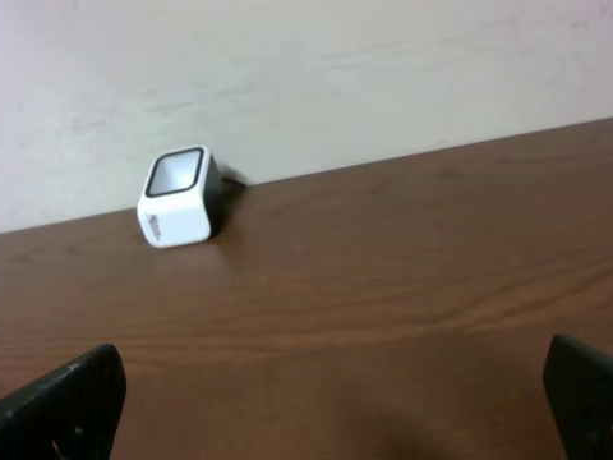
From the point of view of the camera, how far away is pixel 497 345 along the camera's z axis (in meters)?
0.278

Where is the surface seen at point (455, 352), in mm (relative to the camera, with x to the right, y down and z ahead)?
(104, 85, 283)

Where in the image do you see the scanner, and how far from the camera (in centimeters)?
(178, 198), 49.2 centimeters

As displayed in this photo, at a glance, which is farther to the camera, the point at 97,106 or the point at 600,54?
the point at 97,106

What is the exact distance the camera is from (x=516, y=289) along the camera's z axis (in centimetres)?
31.6

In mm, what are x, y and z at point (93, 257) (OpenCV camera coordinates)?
(-280, 36, 559)

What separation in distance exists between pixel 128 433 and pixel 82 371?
257mm

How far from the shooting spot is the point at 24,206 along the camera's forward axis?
696mm

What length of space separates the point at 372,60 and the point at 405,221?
22.1 cm

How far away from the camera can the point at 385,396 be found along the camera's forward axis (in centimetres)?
26.9

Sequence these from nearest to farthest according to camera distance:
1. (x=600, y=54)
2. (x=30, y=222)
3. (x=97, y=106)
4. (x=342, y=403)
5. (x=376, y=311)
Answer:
(x=342, y=403) → (x=376, y=311) → (x=600, y=54) → (x=97, y=106) → (x=30, y=222)

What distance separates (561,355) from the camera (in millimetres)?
83

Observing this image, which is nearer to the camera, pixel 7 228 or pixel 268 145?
pixel 268 145

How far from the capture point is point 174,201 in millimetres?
492

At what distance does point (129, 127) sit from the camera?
60.1cm

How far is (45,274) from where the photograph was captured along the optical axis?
55.1 cm

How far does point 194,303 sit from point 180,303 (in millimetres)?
17

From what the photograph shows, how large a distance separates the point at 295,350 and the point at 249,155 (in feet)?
1.157
